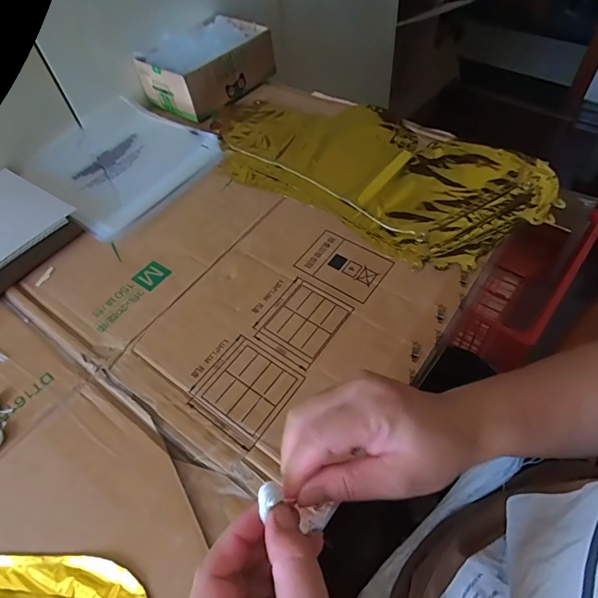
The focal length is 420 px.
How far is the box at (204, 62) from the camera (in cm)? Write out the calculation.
Edge pixels: (148, 98), (270, 32)
Actual span: about 22.2 cm
Span in the image = sqrt((270 - 148)^2 + (98 - 32)^2) = 139 px
Distance from the camera = focal length * actual span / span in the image = 420 * 22.2 / 139 = 67.1 cm
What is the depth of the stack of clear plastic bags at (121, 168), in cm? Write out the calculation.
Edge pixels: (85, 228), (211, 132)
Actual span: about 22.0 cm
Span in the image = sqrt((211 - 85)^2 + (228 - 132)^2) = 158 px
Distance from the camera = focal length * actual span / span in the image = 420 * 22.0 / 158 = 58.5 cm
